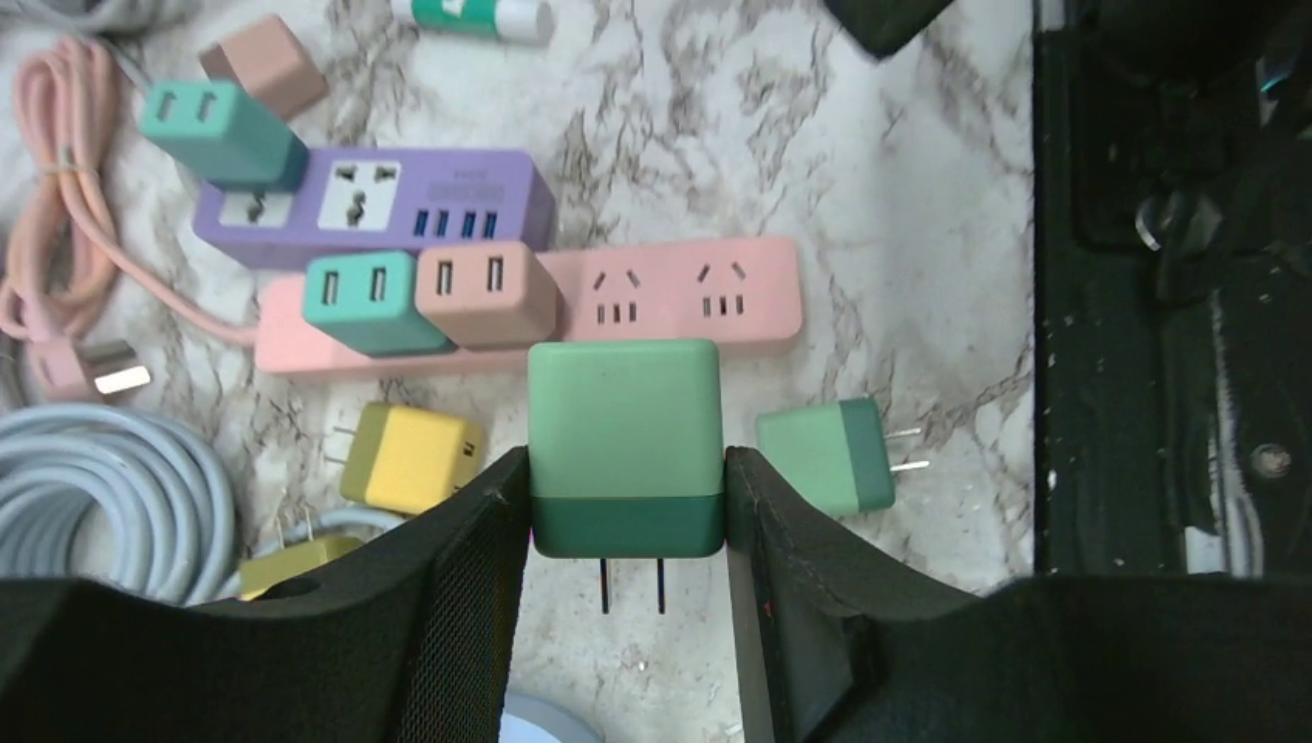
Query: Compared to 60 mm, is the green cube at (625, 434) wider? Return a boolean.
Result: false
